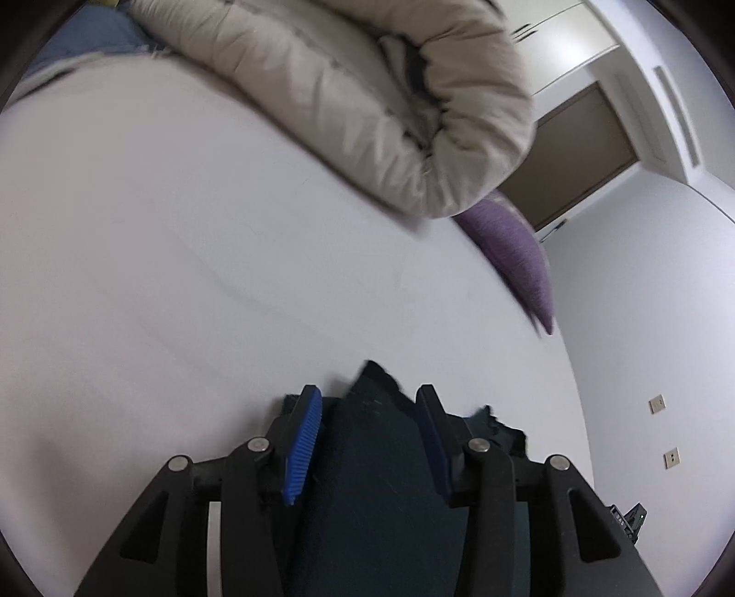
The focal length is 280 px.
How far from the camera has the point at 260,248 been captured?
0.692 feet

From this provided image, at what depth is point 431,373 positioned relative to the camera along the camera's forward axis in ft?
0.93

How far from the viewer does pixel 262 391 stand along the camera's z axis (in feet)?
0.52

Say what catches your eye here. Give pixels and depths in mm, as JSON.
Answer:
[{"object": "rolled beige duvet", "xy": [368, 101], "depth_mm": 307}, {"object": "dark teal garment", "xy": [377, 459], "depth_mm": 169}, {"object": "white bed sheet", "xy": [184, 275], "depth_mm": 156}]

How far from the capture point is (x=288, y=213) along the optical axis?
0.830ft

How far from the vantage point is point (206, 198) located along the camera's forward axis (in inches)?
7.65

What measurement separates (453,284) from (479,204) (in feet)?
1.14

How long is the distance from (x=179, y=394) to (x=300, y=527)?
0.10 meters

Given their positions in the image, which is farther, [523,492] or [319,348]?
[319,348]

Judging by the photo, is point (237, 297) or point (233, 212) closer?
point (237, 297)

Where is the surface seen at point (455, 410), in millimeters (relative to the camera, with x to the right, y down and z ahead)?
(94, 100, 281)

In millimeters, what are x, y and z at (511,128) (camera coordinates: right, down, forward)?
(188, -248, 272)

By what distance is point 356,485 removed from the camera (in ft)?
0.49

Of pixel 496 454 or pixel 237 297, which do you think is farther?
pixel 237 297

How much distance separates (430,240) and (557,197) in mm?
2479

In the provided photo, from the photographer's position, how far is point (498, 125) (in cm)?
27.2

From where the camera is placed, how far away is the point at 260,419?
0.15 m

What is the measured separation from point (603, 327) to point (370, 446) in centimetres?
196.1
